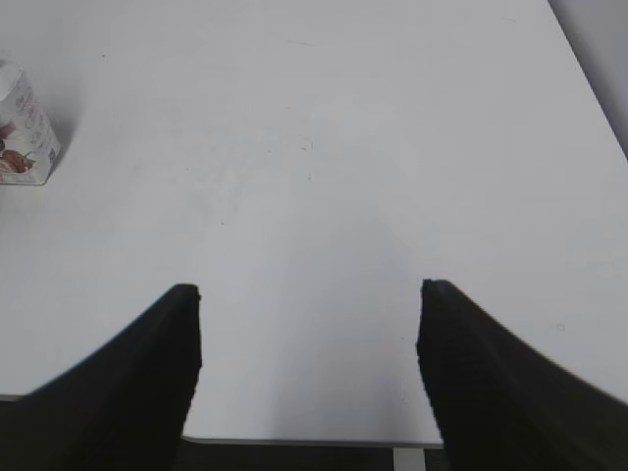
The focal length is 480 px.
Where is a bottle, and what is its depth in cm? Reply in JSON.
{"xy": [21, 136], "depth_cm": 40.4}
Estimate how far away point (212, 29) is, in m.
0.588
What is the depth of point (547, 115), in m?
0.515
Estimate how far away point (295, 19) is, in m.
0.608
